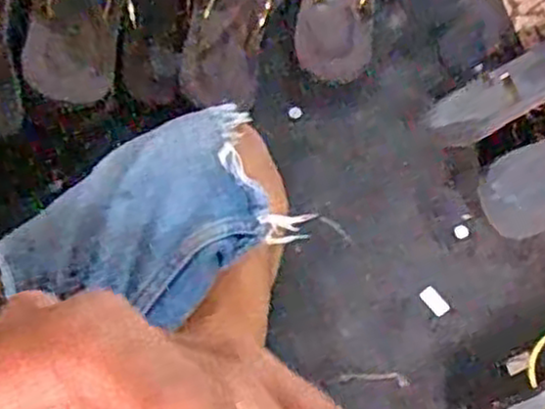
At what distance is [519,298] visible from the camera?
59.8 centimetres

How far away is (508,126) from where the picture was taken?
0.635m

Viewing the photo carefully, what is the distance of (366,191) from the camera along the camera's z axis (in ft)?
2.158

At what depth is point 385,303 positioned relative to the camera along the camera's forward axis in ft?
2.047

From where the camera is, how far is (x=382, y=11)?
0.726 m

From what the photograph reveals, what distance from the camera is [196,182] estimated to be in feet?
1.701

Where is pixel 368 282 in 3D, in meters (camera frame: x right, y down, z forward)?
(0.082, 0.066, 0.632)

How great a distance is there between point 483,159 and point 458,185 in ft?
0.102

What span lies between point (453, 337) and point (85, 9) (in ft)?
1.471

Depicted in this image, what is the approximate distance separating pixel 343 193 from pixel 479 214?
12.0 cm

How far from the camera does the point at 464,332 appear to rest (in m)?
0.598

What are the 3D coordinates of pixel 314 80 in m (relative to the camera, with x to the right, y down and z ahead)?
(0.041, -0.115, 0.708)

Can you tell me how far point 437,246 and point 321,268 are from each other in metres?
0.101

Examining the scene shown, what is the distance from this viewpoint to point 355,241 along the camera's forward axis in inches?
25.42

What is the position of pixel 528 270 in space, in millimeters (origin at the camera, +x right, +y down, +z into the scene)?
(213, 55, 608)

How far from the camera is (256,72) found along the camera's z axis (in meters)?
0.724
